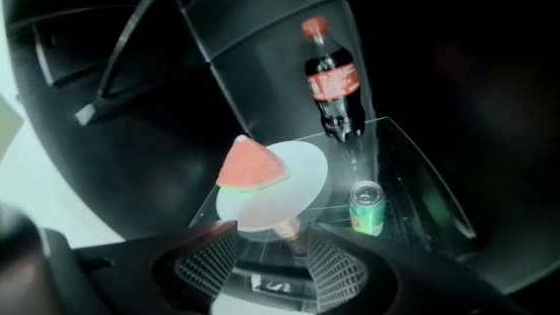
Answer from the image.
| grip width for the red watermelon wedge at pixel (x=251, y=166) (cm) | 7.0 |
| nearer of the green can at pixel (x=366, y=208) and the cola bottle at pixel (x=332, y=87) | cola bottle |
| depth to the red watermelon wedge at pixel (x=251, y=166) (cm) | 17.9 |
